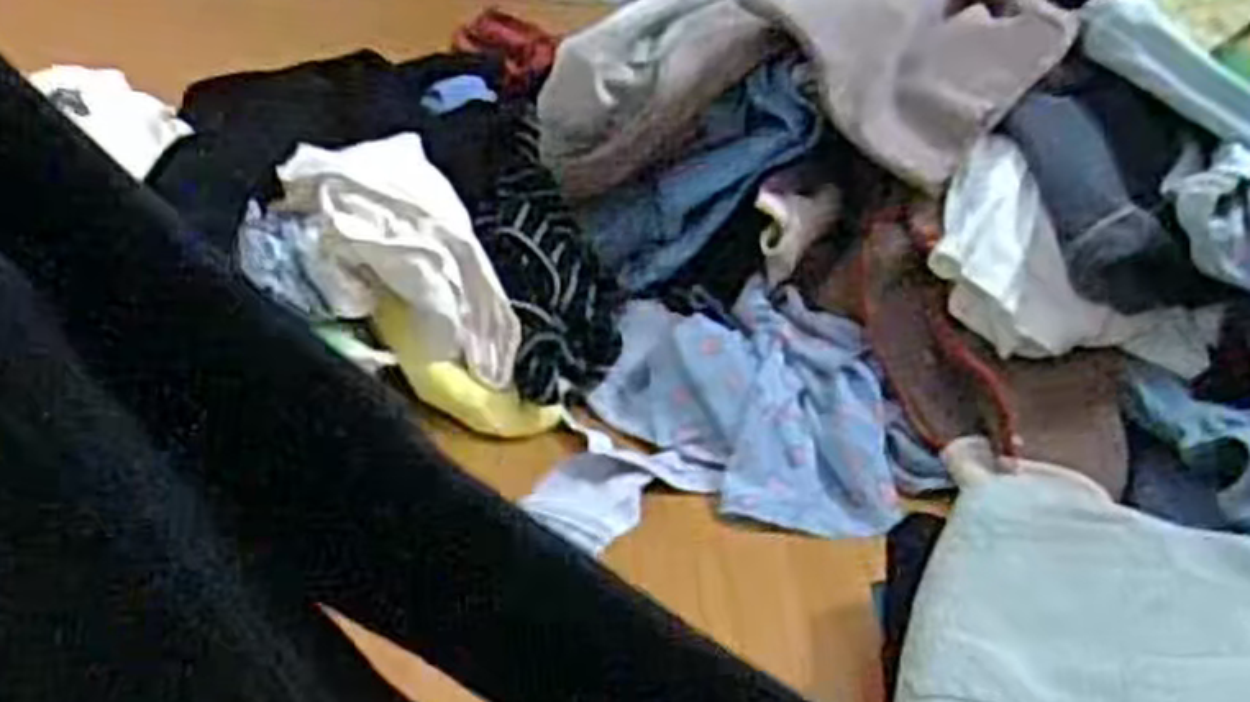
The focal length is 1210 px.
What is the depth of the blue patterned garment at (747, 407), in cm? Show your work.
Opposite edges: (627, 306), (901, 516)
Real span ≈ 25.2 cm
Apparent span = √((901 − 627)² + (516 − 306)²) = 345 px
Distance from the camera = focal length × real span / apparent span = 1210 × 25.2 / 345 = 88.4 cm
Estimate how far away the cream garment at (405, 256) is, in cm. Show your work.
Opposite edges: (379, 139), (502, 388)
Real span ≈ 20.4 cm
Apparent span = √((502 − 379)² + (388 − 139)²) = 278 px
Distance from the camera = focal length × real span / apparent span = 1210 × 20.4 / 278 = 88.8 cm
